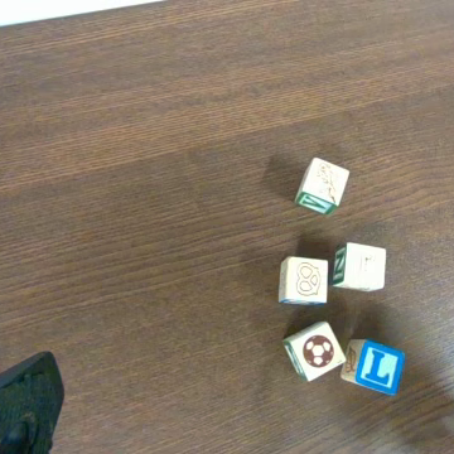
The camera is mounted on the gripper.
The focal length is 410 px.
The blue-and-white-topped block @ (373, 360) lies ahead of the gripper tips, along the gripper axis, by 14.3 cm.
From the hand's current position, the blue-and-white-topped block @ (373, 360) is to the right.
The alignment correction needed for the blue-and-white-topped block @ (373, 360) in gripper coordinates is 7.6 cm to the right and 13.4 cm down.
